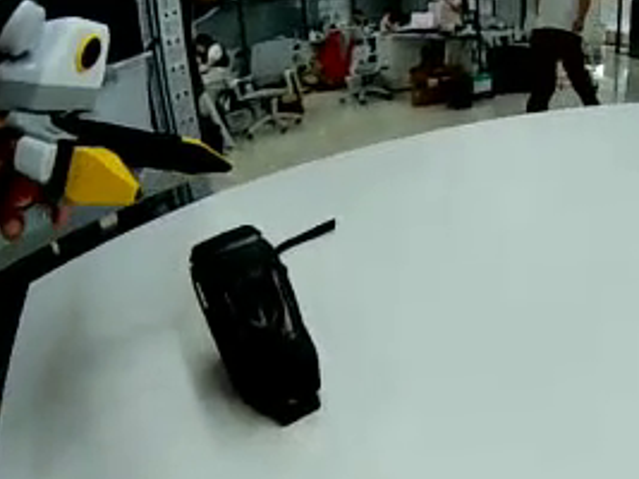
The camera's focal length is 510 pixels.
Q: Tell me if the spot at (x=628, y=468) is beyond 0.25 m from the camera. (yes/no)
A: No
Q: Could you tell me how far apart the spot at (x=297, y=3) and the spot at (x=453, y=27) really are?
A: 2.036 m
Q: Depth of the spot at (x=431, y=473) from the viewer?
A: 0.202 m
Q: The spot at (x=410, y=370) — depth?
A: 0.269 m
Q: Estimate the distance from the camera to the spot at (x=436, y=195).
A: 0.506 m
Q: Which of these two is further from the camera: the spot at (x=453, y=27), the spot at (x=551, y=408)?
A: The spot at (x=453, y=27)
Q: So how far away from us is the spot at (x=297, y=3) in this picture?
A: 5.702 m
